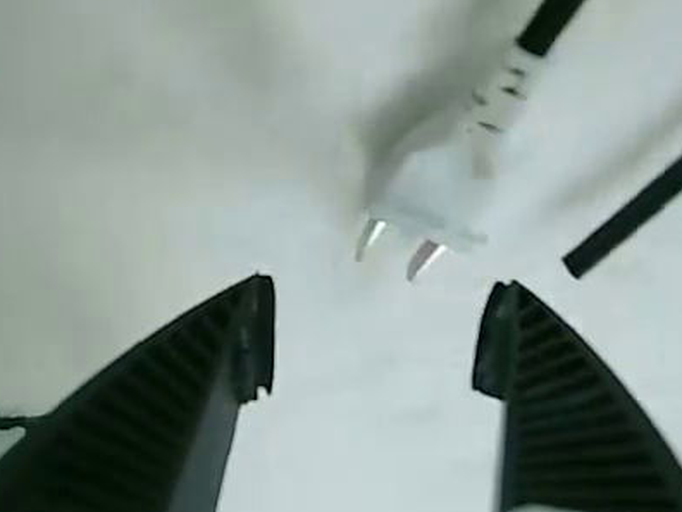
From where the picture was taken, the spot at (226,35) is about 5.3 in away.
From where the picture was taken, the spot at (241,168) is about 5.9 in away.
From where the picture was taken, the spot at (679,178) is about 5.5 in away.
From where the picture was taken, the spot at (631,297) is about 6.3 in away.
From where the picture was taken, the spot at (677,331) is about 6.5 in away.
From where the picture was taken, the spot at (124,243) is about 6.4 in away.
